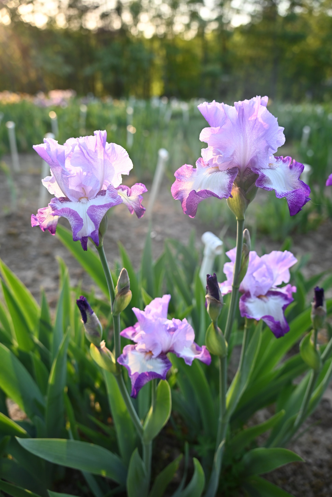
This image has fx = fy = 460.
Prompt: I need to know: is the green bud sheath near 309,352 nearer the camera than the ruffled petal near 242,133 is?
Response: No.

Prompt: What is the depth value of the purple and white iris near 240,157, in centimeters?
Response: 46.2

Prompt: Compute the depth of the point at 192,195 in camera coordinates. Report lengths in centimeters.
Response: 45.3

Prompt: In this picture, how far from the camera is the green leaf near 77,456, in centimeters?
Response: 62.1

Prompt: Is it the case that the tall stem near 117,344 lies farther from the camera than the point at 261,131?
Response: Yes.

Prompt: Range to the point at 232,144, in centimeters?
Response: 45.5

